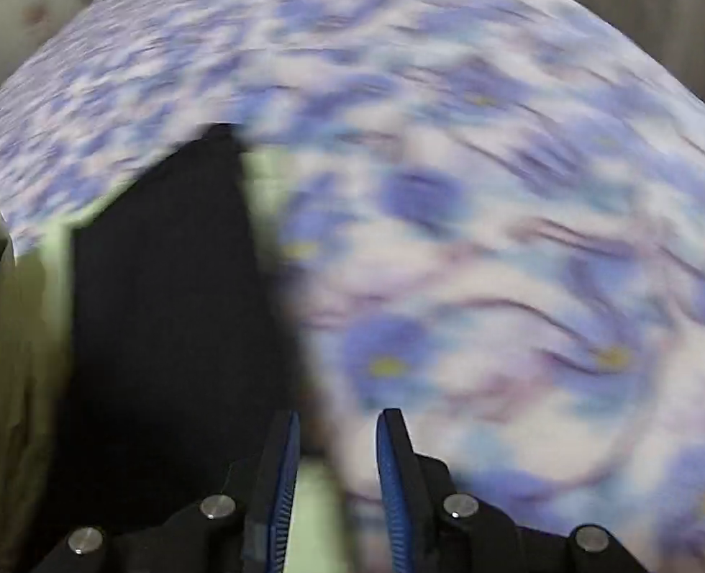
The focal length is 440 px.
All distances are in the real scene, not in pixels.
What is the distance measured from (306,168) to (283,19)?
0.733 feet

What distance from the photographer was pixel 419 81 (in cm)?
25.9

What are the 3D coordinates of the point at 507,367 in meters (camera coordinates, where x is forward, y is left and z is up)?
(0.167, -0.062, -0.032)

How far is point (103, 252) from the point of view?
0.269 meters

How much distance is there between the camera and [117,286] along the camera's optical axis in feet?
0.810

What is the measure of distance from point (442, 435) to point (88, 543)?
0.135 meters

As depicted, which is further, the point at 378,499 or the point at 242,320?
the point at 242,320

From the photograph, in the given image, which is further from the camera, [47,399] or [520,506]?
[47,399]

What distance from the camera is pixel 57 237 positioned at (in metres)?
0.306

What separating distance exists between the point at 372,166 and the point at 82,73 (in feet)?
2.122

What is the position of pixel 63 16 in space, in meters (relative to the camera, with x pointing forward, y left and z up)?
(1.443, 1.326, 1.288)

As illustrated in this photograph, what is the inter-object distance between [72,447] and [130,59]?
1.678 feet

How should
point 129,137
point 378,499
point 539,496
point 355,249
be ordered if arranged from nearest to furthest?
point 539,496 → point 378,499 → point 355,249 → point 129,137

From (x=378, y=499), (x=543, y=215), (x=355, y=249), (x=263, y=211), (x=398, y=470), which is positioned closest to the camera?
(x=398, y=470)

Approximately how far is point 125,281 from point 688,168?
32.9 centimetres

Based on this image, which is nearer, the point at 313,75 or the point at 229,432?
the point at 229,432

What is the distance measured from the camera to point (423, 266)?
7.95 inches

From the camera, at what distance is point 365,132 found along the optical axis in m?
0.252

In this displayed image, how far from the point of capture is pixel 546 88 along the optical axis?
229mm

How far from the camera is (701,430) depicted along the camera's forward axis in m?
0.124

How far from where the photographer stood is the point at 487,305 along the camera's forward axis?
0.182 m

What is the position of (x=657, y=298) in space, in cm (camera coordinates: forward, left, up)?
(15.5, -13.0, -0.3)
